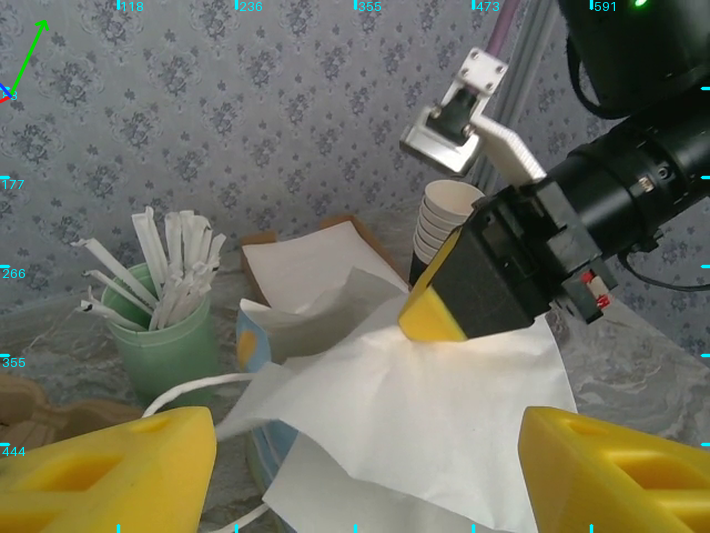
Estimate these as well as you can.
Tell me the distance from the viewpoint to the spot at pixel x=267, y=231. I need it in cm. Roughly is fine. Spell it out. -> eighty centimetres
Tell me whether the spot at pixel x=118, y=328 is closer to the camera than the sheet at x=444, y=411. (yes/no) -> no
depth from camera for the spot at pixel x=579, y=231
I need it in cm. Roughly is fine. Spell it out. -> nineteen centimetres
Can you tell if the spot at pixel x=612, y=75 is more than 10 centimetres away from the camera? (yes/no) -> yes
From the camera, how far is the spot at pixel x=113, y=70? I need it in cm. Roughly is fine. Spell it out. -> fifty-one centimetres
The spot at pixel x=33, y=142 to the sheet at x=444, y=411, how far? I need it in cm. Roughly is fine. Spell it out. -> fifty-seven centimetres
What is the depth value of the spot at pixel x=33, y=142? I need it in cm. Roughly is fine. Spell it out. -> fifty-one centimetres
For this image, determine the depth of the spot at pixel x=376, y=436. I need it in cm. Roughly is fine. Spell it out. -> nineteen centimetres
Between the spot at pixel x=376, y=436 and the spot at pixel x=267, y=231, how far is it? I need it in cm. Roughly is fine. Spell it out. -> sixty-five centimetres
